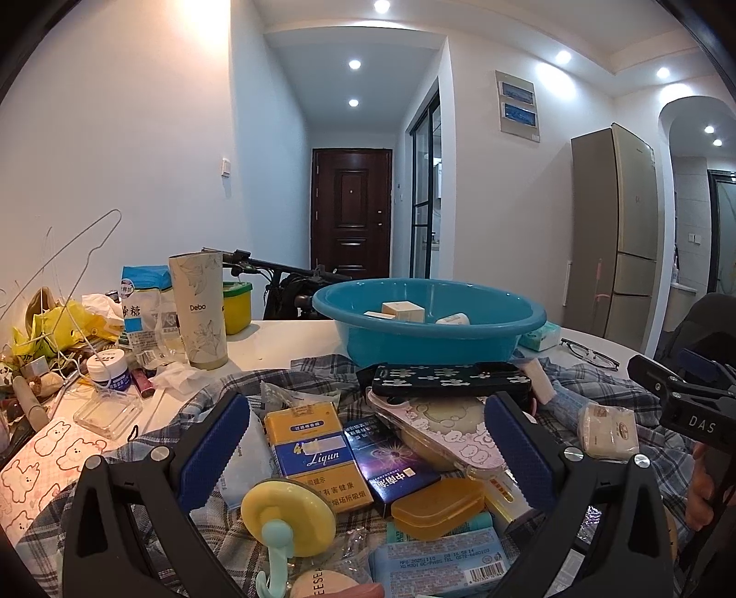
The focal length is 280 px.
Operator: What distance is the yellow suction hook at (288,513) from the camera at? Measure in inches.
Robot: The depth is 4.7in.
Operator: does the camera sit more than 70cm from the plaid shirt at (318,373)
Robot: No.
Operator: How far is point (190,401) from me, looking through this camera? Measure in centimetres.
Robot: Approximately 25.3cm.
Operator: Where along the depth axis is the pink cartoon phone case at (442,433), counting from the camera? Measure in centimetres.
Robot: I'd estimate 18.1cm.
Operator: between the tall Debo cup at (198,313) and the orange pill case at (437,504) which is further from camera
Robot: The tall Debo cup, it's more distant.
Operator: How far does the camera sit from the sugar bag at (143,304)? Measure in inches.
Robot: Looks like 12.1in.
